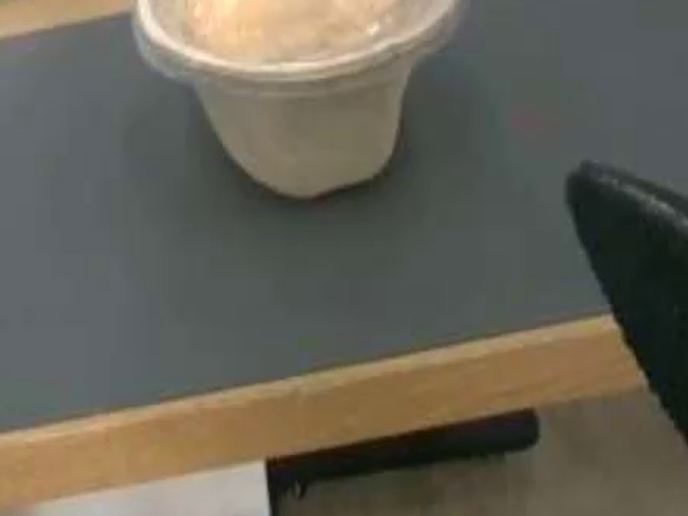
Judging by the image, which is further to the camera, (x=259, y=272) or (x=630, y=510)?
(x=630, y=510)

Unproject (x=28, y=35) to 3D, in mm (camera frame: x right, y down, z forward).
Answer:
(-244, -128, 556)

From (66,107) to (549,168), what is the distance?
268 millimetres

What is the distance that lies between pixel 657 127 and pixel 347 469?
1151mm

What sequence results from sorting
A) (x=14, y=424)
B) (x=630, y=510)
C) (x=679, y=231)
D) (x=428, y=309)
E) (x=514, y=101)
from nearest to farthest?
(x=679, y=231) → (x=14, y=424) → (x=428, y=309) → (x=514, y=101) → (x=630, y=510)

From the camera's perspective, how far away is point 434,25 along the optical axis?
0.29m

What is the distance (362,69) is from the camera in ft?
0.92

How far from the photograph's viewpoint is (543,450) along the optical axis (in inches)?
59.82

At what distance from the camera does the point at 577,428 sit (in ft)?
5.11

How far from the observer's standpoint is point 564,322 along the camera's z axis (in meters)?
0.26

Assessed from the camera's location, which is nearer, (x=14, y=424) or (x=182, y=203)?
(x=14, y=424)

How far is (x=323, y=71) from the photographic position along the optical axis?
0.28m

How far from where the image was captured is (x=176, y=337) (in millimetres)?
264

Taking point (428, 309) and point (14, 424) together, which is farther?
point (428, 309)

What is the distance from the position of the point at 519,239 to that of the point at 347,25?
0.477 feet

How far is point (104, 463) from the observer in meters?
0.24

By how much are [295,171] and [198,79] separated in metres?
0.05

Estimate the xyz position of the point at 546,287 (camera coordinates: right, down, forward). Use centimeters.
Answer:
(6.5, 0.7, 27.5)

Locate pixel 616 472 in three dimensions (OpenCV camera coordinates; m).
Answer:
(0.458, 0.274, 1.487)

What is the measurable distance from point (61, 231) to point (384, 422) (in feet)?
0.53

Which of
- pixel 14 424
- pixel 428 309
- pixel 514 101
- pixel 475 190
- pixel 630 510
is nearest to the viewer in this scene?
pixel 14 424

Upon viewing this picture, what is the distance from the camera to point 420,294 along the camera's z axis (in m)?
0.28

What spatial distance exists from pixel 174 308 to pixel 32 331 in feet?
0.17
